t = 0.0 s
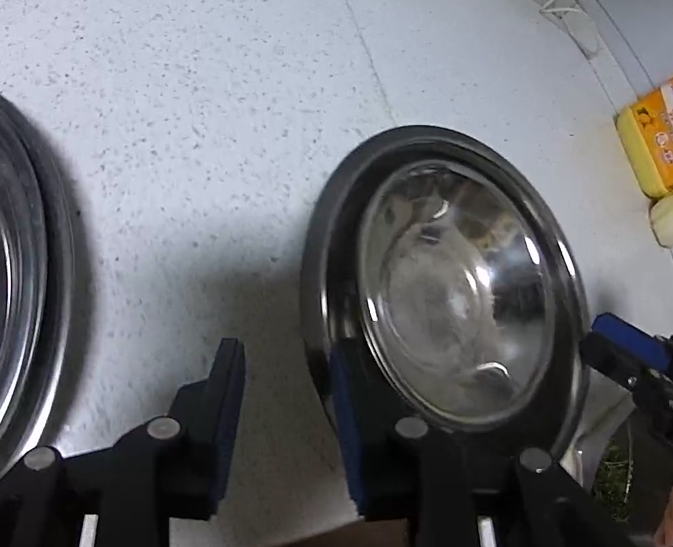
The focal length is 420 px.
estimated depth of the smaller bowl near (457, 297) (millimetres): 219
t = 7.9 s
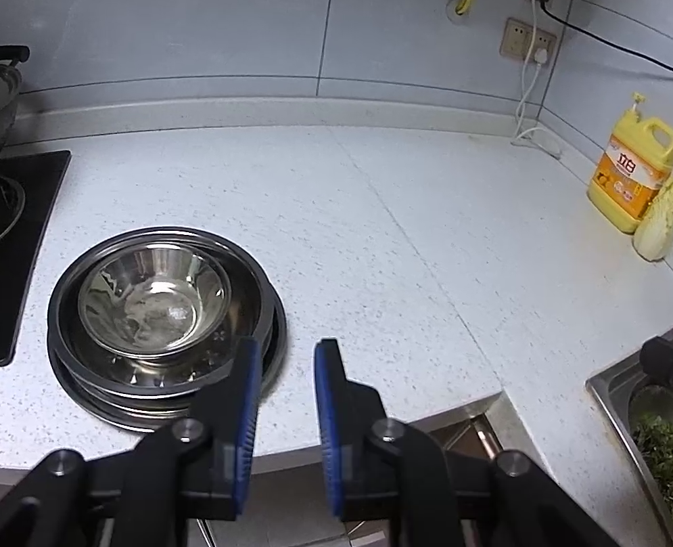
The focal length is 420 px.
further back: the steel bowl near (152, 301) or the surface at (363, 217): surface at (363, 217)
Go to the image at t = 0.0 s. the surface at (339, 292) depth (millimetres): 142
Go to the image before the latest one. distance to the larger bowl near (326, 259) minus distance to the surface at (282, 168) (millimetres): -63
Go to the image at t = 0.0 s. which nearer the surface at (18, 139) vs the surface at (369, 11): surface at (18, 139)
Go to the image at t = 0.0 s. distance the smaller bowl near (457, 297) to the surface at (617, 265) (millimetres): 273
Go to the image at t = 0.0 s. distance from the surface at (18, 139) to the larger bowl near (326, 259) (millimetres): 133
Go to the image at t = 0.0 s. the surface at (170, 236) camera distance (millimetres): 168
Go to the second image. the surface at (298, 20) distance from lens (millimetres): 581
